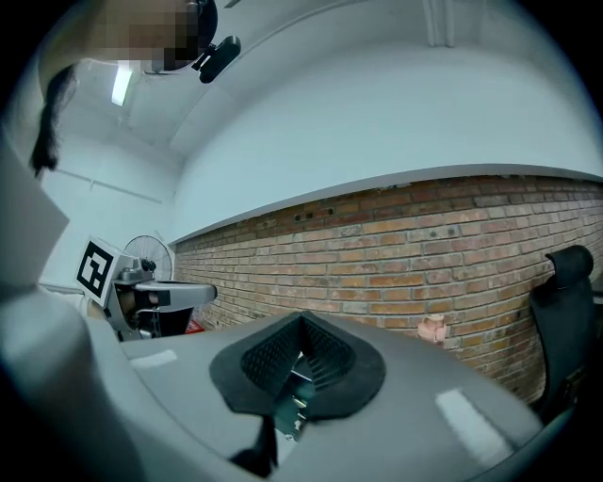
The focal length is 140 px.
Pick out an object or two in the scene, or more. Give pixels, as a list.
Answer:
- fan (151, 254)

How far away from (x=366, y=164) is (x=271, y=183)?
0.509 m

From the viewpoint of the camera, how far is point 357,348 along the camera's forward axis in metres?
0.060

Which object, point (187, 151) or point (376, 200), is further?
point (187, 151)

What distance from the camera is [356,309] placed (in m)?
0.583

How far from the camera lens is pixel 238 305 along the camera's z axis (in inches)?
37.90

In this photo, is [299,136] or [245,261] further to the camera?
[245,261]

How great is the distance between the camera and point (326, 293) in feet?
2.187

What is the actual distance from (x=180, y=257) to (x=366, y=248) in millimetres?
2466

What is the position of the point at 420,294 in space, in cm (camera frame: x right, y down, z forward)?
(49.2, 22.2, 46.5)

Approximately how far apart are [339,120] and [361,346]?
36.34 inches

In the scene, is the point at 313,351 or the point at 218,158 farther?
the point at 218,158

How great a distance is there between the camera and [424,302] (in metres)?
0.450

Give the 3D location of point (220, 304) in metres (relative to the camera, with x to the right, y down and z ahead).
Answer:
(-0.705, 0.560, 1.085)

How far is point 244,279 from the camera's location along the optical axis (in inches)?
38.13

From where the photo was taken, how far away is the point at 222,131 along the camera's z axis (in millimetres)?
1436

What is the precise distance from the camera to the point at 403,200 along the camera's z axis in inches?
21.86

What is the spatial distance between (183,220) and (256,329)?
2.124 meters
